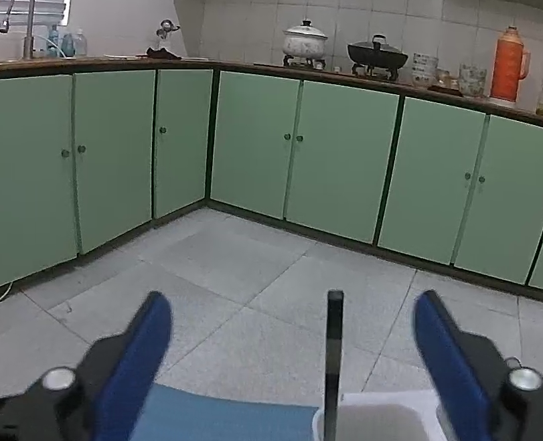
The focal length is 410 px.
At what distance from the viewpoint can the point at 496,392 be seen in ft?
0.240

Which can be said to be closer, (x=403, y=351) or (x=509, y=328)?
(x=403, y=351)

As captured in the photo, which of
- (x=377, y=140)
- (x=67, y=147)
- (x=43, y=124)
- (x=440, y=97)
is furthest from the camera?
(x=377, y=140)

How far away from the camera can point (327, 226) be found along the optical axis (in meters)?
1.962

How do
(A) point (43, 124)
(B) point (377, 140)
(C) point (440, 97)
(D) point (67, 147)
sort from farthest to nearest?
(B) point (377, 140)
(C) point (440, 97)
(D) point (67, 147)
(A) point (43, 124)

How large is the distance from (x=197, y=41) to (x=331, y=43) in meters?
0.937

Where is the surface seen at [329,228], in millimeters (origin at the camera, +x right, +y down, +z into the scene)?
(278, 39, 1963)

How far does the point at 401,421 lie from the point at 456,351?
18.8 centimetres

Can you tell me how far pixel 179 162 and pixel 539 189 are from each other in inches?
64.40

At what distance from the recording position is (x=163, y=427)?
1.131ft

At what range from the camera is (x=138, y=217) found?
5.835ft

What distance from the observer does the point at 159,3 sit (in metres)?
2.140

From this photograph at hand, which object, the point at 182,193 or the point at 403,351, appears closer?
the point at 403,351

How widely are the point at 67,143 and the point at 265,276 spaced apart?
91.4cm

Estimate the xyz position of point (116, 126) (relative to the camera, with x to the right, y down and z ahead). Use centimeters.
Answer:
(-61.1, -36.0, 150.9)

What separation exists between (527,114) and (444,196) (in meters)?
0.504

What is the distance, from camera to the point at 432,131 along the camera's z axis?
158.4cm

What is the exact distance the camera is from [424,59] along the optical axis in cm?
159.8

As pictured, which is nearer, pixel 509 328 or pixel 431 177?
pixel 509 328

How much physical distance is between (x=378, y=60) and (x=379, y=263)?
95.2cm

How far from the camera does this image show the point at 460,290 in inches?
64.50

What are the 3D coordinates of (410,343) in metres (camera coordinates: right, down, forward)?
(0.459, 0.419, 1.287)

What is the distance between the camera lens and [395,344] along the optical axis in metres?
1.288
